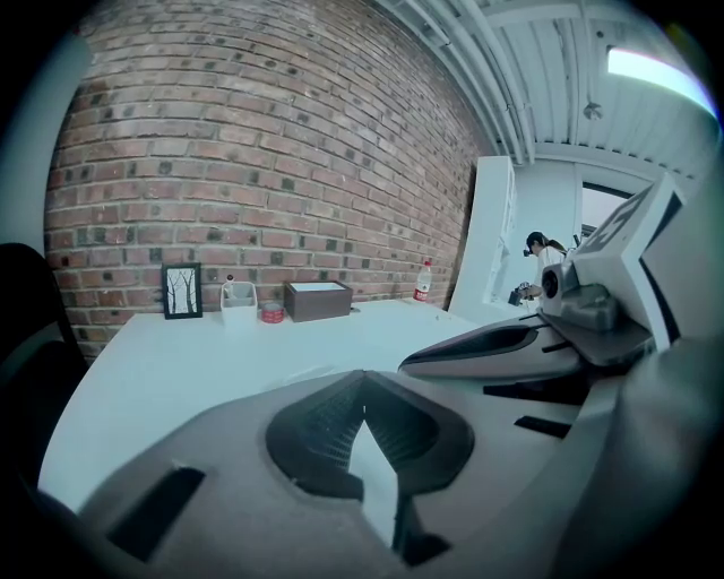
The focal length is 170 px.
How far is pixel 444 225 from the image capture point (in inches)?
40.94

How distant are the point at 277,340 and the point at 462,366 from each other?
404mm

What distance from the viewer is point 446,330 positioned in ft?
1.974

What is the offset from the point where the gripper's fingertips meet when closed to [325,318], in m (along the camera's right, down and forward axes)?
(-0.127, 0.045, 0.423)

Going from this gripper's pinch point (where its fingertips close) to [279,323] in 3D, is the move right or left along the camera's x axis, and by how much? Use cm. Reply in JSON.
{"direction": "left", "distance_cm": 24.2}

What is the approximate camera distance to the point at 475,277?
1.150m

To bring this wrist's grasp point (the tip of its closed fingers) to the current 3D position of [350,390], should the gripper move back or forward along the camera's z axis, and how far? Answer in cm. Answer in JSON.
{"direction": "back", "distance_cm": 2.2}

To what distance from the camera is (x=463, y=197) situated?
1122 millimetres

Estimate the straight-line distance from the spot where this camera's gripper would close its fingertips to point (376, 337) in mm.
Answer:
388

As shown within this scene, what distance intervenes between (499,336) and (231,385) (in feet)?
1.208

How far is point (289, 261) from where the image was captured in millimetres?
532

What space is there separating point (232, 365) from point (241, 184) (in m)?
0.459

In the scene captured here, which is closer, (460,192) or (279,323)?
(279,323)

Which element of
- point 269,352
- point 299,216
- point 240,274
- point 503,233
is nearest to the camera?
point 269,352

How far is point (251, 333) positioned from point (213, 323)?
0.120 m

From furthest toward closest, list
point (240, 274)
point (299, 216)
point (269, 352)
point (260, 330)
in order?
point (299, 216) → point (240, 274) → point (260, 330) → point (269, 352)

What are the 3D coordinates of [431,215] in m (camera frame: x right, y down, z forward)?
(0.407, -0.427, 0.925)

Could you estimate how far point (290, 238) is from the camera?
51.1cm

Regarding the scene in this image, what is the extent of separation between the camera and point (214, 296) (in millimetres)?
413

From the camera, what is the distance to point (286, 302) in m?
0.517

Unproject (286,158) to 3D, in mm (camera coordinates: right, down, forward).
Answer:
(-229, -390, 419)

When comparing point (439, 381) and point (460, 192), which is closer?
point (439, 381)

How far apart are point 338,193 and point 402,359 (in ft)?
1.863

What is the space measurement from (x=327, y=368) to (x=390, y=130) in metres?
0.917

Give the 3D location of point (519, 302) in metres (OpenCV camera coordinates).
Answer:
(1.400, 0.134, 1.204)

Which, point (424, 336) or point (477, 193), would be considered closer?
point (424, 336)

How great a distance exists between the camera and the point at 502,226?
0.986 meters
